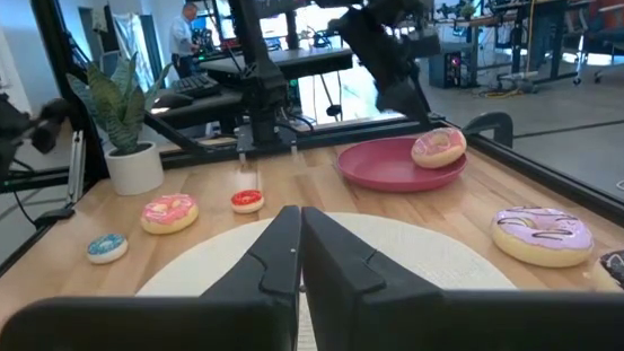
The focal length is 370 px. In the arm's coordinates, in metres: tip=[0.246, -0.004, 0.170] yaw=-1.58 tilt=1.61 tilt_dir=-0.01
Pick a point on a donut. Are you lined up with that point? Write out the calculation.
Donut: at (539, 235)
Where the gripper would land, going straight down: below the picture
Offset right in the picture: about 0.228 m
Offset up in the picture: about 0.209 m
Picture right, in the arm's axes = (cos(yaw), sin(yaw)) = (cos(-1.58), sin(-1.58)) = (-0.009, -1.000)
Picture up, in the arm's axes = (-sin(yaw), cos(yaw)) = (1.000, -0.009)
Move = offset right * picture right + offset up * picture up = 0.228 * (-0.009, -1.000) + 0.209 * (1.000, -0.009) = (0.207, -0.230) m
Target = tip + move = (0.246, -0.004) + (0.207, -0.230) = (0.453, -0.234) m
Length of the move = sqrt(0.207^2 + (-0.230)^2) = 0.309 m
Lined up (within 0.02 m)? 0.309 >= 0.02, so no
